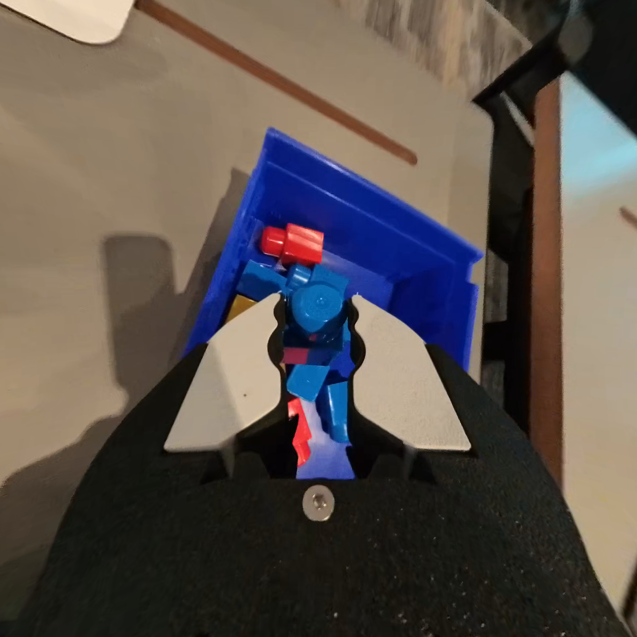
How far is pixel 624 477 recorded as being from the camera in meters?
0.313

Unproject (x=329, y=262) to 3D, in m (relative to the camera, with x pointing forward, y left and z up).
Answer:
(0.299, -0.012, 0.062)

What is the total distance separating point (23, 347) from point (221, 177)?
213 mm

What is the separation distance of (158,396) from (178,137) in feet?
0.921

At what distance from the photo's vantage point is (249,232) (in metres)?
0.238

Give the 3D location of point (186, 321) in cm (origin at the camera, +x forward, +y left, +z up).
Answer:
(23.8, 11.8, -0.3)

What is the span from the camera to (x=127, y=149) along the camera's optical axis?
0.779 ft

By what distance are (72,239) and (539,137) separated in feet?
1.885

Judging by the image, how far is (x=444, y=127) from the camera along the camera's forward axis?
1.348 ft

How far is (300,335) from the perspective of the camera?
0.127 m

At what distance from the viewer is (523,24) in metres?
1.934

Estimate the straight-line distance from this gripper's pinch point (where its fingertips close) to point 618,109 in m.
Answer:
1.252

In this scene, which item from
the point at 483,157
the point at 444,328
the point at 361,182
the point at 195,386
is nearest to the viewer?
the point at 195,386

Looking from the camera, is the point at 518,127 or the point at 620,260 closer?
the point at 620,260

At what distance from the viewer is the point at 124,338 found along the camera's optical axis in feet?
0.719

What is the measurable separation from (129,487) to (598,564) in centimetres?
44.7

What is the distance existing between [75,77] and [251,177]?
21.0 cm

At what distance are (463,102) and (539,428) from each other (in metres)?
0.498

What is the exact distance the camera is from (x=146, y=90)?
24.9cm

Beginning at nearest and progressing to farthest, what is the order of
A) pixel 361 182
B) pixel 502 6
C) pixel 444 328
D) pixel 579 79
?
pixel 361 182 → pixel 444 328 → pixel 579 79 → pixel 502 6

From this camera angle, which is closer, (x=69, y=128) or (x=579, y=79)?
(x=69, y=128)

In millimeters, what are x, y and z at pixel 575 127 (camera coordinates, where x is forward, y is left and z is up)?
(377, -362, 269)

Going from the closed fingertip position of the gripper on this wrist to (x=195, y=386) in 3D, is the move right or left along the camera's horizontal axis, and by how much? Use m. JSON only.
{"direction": "left", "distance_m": 0.035}

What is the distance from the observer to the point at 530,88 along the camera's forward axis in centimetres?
81.5

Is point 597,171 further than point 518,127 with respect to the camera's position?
No

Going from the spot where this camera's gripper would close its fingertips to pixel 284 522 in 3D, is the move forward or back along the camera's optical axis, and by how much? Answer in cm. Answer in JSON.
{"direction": "back", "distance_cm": 9.7}

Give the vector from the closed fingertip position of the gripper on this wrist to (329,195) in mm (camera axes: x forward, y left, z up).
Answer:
(78, -9, 91)
